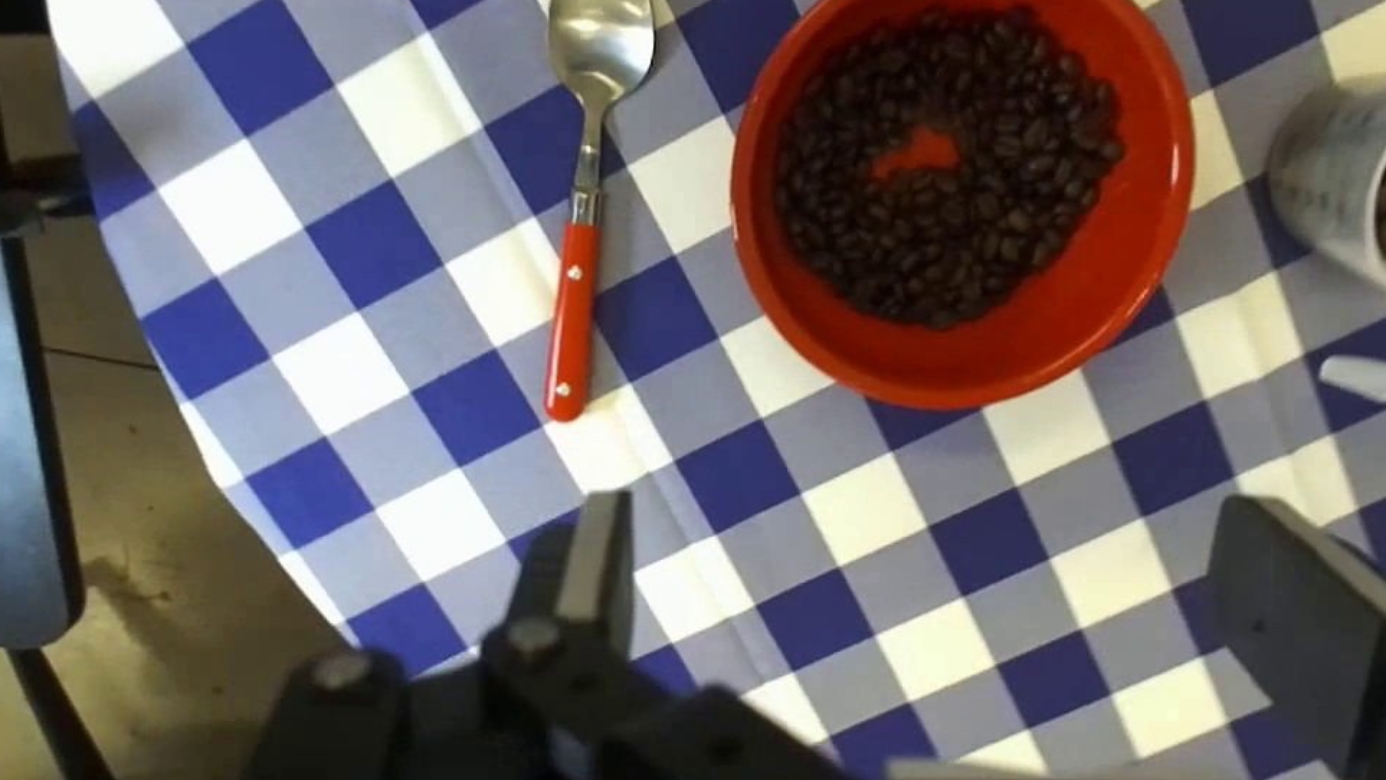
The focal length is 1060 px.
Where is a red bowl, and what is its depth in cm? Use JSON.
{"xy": [1156, 167], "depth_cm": 38.1}
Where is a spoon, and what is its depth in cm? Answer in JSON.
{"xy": [582, 281], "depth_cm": 43.6}
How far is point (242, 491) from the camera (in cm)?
48.2
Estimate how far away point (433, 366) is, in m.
0.461
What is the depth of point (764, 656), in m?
0.507
